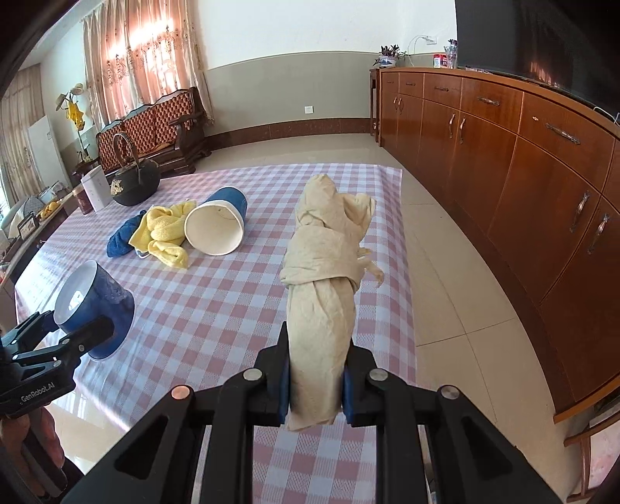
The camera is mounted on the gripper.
- What's the range from the camera to the spot at (344,350)?
- Roughly 8.8 cm.
- At what distance from the camera does the spot at (161,287) appear?
- Roughly 24.7 cm.
- The spot at (163,243) is how far from the camera?
- Roughly 26.5 cm.
- Need the farther of the spot at (315,79) and the spot at (255,271) from the camera.
- The spot at (315,79).
- Give the 3D distance separating the spot at (315,79) and the spot at (511,319).
- Roughly 254.9 cm.
- Give me the depth of the spot at (511,319).
- Roughly 63.5 cm.
- How much distance separates the camera from the spot at (245,194)?
- Roughly 39.5 cm.
- In the actual world, the spot at (163,243) is how far from the spot at (255,271)?
- Roughly 13.8 cm.
